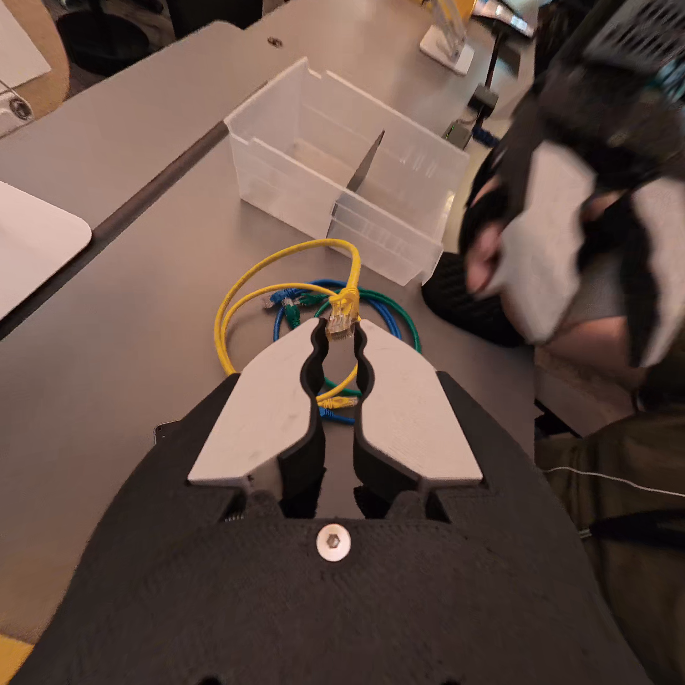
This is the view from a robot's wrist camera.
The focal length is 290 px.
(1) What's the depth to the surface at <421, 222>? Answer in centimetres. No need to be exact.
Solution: Roughly 50 cm.
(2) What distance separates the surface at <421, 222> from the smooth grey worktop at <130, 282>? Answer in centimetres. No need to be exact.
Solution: Roughly 44 cm.
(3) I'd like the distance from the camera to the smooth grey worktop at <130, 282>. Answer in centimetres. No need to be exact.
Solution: Roughly 31 cm.
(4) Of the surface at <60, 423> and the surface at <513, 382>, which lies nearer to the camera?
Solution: The surface at <60, 423>.
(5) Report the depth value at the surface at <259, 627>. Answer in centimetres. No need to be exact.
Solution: Roughly 4 cm.
